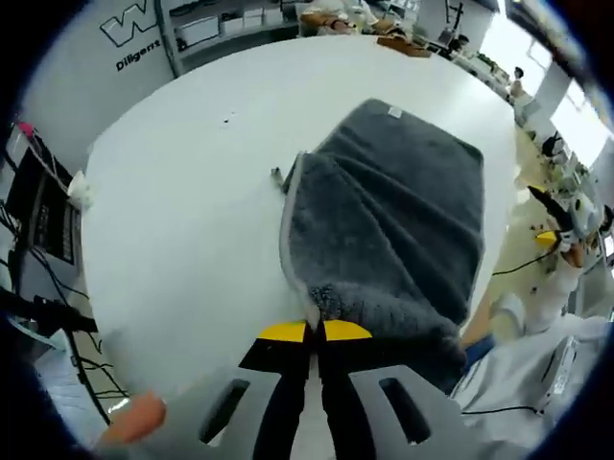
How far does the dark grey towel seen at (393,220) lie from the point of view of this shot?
26.3 cm
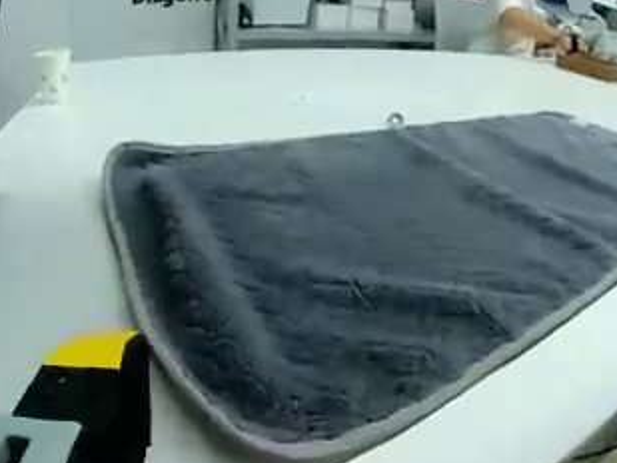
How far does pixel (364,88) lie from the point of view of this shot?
72.6 cm
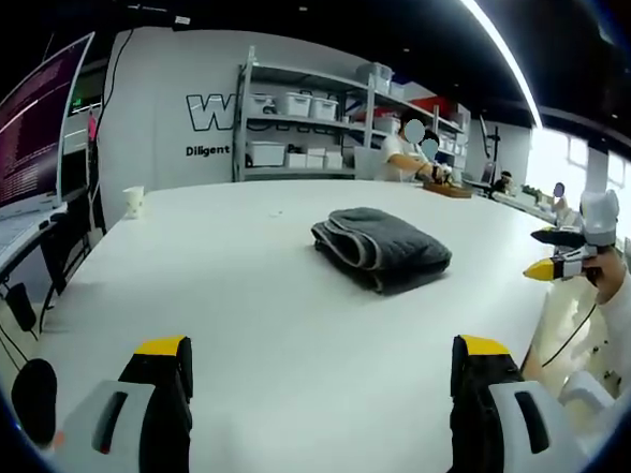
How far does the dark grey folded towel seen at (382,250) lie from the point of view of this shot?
27.7 cm
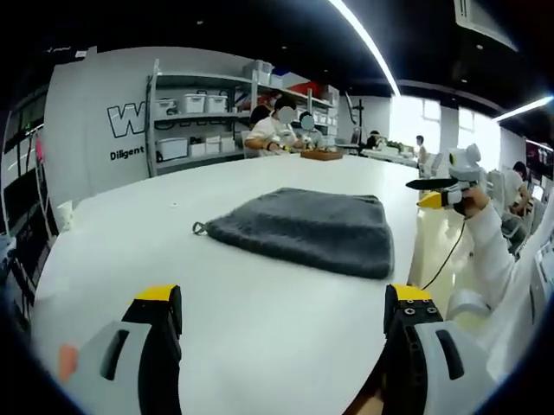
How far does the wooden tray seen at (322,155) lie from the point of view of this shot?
136.2 cm
